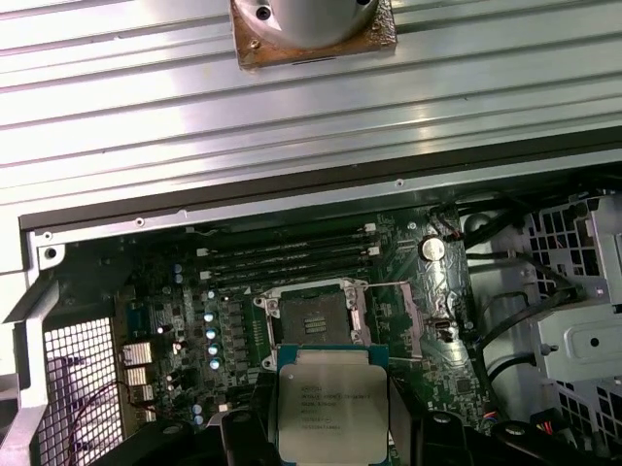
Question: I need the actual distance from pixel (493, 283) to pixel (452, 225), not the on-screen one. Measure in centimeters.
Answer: 7.0cm

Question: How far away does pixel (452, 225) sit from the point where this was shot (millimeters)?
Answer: 347mm

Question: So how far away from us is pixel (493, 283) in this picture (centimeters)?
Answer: 35.7cm

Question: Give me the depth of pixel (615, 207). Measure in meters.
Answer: 0.266m

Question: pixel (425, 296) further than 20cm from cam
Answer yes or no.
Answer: Yes

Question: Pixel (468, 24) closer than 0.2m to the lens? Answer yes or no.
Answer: No

